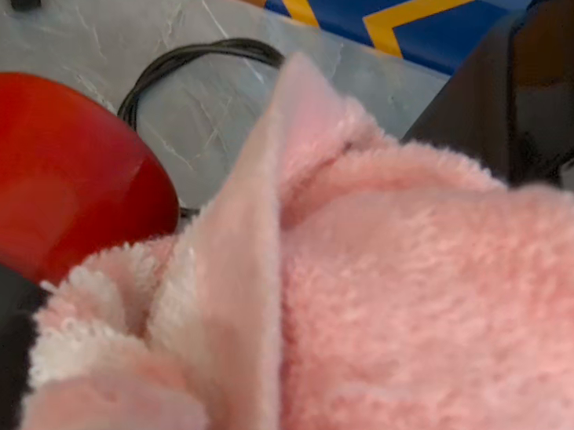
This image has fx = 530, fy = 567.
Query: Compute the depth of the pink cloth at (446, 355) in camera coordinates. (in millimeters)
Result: Around 70 millimeters
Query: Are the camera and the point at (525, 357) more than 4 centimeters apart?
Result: Yes
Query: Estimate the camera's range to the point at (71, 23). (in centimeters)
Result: Around 41.9 centimeters
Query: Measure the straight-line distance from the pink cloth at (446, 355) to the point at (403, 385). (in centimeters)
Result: Around 0.7 centimeters
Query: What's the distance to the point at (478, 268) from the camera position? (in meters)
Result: Around 0.073 meters
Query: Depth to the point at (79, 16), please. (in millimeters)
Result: Around 425 millimeters
